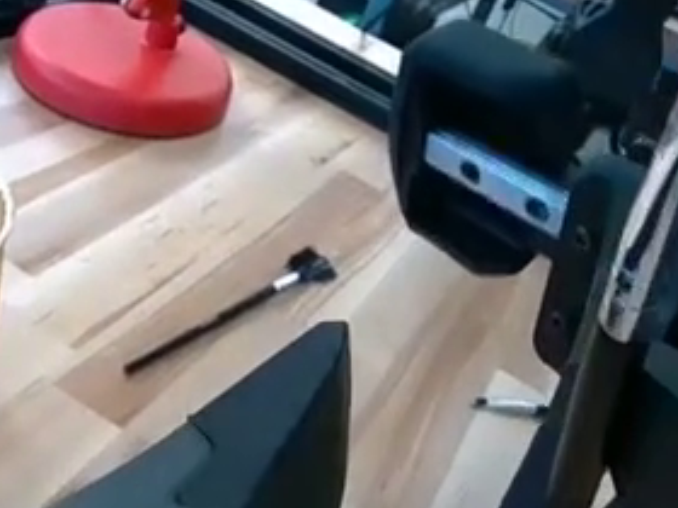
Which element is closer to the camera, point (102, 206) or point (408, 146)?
point (408, 146)

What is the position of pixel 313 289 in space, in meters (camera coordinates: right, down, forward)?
(-0.014, 0.020, 0.464)

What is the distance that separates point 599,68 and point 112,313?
1.208ft

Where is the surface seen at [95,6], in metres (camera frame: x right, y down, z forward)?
(-0.178, -0.183, 0.591)

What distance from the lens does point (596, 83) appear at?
0.539 m

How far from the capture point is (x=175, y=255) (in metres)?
0.448

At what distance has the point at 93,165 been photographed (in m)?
0.488

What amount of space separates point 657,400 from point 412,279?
1.386ft

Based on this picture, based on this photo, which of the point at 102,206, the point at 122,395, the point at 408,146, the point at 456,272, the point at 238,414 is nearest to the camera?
the point at 238,414

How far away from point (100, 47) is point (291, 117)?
5.87 inches

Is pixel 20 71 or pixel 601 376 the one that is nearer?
pixel 601 376

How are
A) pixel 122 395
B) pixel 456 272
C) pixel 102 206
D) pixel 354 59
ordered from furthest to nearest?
pixel 354 59
pixel 456 272
pixel 102 206
pixel 122 395

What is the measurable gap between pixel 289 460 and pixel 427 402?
36.0 centimetres

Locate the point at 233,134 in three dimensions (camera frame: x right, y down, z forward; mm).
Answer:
(-74, -86, 571)

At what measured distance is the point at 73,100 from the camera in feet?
1.677

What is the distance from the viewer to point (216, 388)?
0.384 m

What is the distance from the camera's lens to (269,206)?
1.697 feet

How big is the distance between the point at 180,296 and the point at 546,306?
283 millimetres

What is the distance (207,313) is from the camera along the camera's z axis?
42.1 cm

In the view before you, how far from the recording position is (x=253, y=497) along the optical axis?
6.2 cm

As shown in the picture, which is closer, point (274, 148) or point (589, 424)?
point (589, 424)

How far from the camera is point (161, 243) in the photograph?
45.3 centimetres
